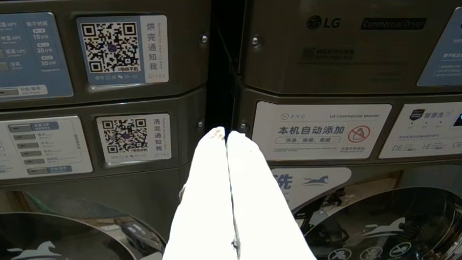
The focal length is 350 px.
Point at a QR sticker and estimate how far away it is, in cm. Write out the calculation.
Position in the image: (110, 37)
Endpoints: (85, 48), (138, 45)
Size in the image = √((138 - 85)² + (48 - 45)²) = 53 px
True size ≈ 6.2 cm
Distance = focal length · true size / size in the image = 350 · 6.2 / 53 = 40.9 cm
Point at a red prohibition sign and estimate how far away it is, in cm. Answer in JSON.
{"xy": [359, 134], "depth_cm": 54.0}
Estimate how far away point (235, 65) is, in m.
0.508
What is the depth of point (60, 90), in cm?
44.0
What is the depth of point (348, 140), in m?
0.548
